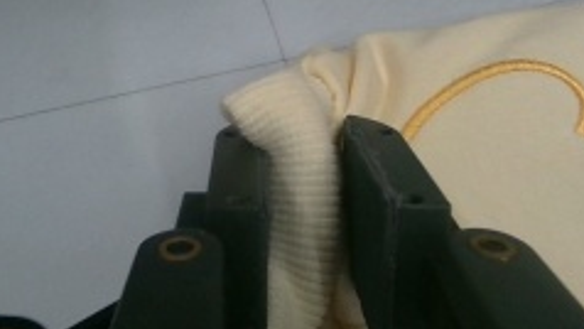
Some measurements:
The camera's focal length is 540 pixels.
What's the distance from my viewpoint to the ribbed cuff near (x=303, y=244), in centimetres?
9.1

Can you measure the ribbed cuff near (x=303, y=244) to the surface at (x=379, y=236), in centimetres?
1.6

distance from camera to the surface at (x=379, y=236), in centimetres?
7.9

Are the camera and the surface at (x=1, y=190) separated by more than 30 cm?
no

